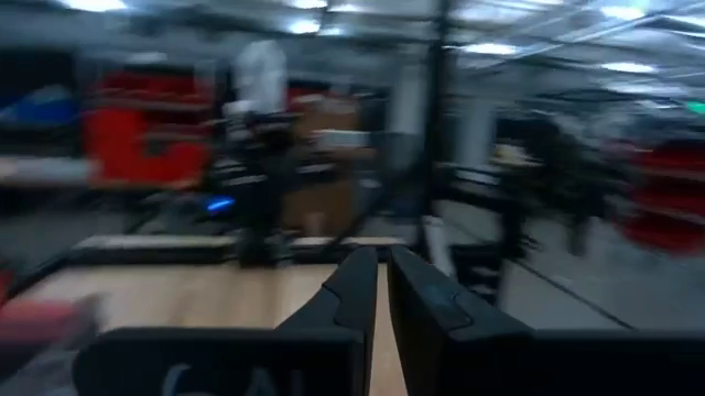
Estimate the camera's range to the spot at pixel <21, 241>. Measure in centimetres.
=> about 274.9 cm
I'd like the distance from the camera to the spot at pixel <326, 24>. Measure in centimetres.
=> about 400.0 cm
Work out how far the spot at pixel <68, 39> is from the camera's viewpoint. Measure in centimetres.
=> about 345.1 cm
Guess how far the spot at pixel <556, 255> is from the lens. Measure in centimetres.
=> about 321.1 cm
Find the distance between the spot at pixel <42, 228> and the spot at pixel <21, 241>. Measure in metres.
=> about 0.270 m
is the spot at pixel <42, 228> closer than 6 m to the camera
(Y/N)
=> Y
